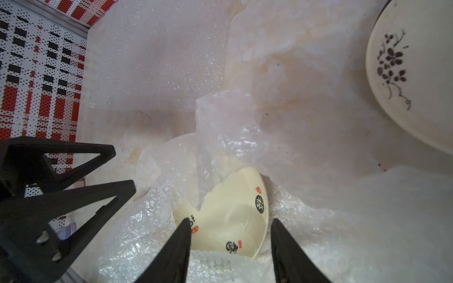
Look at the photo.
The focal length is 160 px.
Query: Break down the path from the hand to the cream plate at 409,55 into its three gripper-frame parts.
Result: 15.9 cm right, 8.7 cm up and 9.3 cm forward
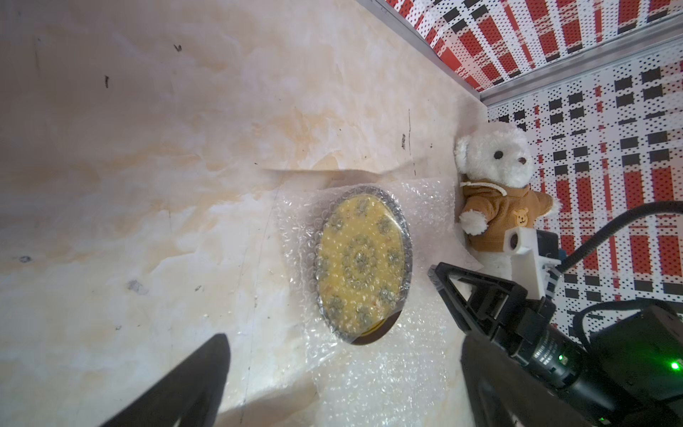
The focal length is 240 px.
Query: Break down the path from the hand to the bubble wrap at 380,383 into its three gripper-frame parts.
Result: 4.1 cm right, 20.1 cm down and 10.0 cm forward
